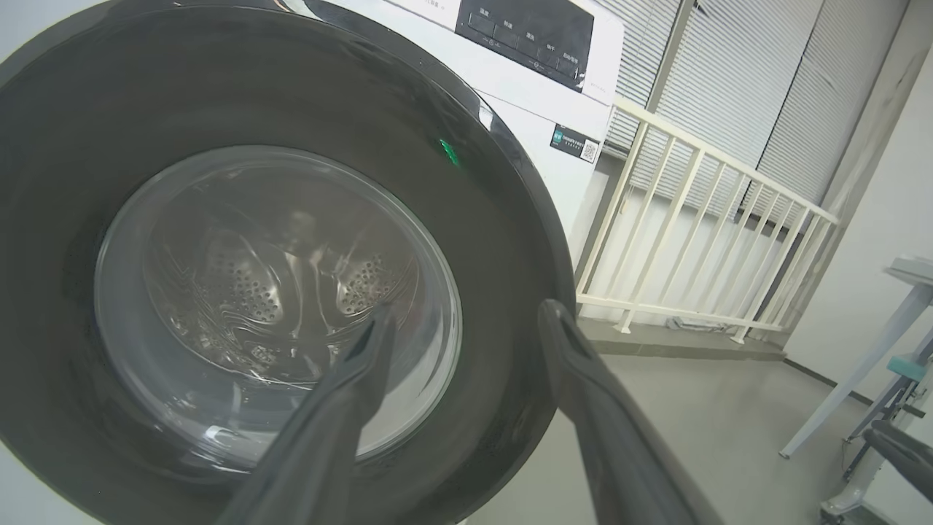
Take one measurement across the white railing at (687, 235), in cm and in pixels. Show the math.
Physical size ≈ 90.4 cm
Edge pixels: (649, 313), (729, 155)
Apparent size = √((729 - 649)² + (313 - 155)²) = 177 px
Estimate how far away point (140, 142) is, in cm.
25.4
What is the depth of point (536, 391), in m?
0.328
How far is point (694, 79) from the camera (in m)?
1.646
